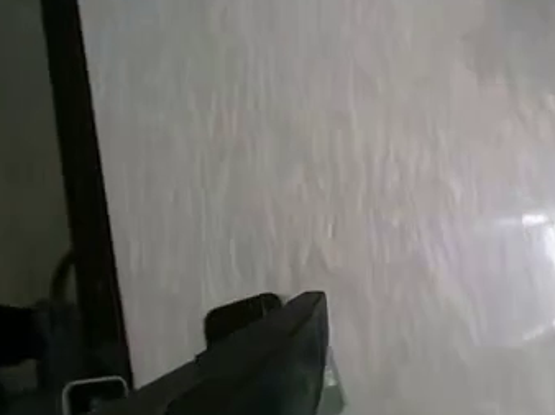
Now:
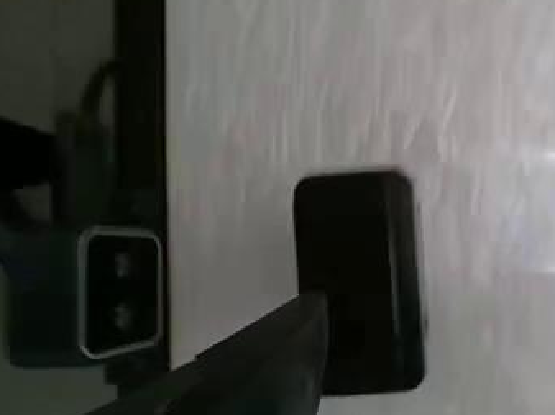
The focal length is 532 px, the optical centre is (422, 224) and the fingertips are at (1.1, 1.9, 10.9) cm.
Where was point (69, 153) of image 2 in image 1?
[47, 332]
